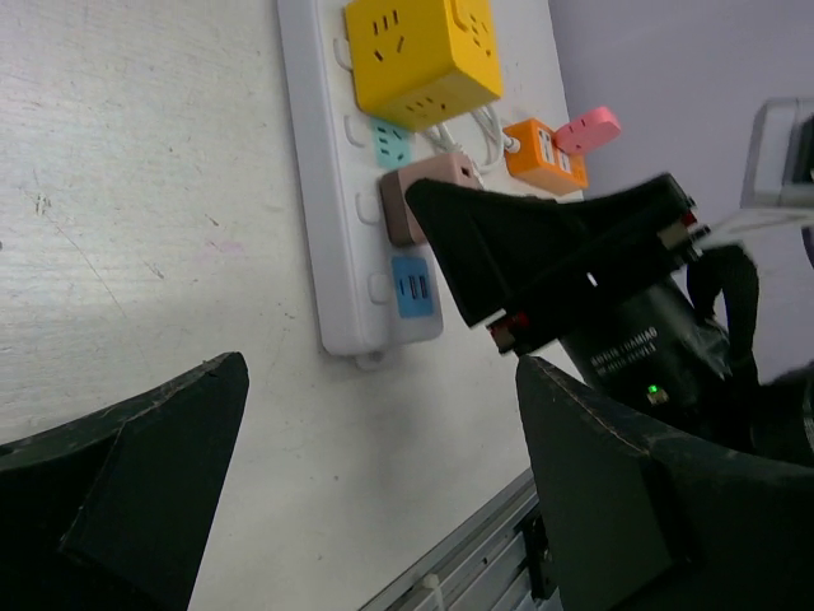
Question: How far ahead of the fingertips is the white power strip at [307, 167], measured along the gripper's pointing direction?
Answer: 0.132 metres

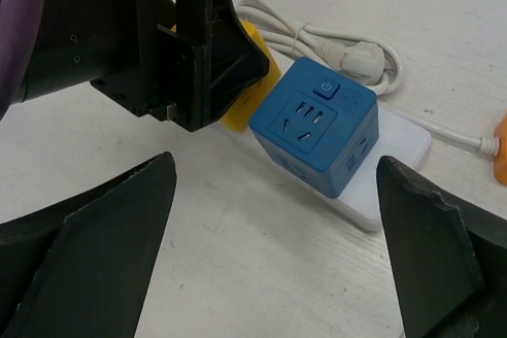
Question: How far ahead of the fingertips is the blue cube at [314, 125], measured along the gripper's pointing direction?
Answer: 0.066 metres

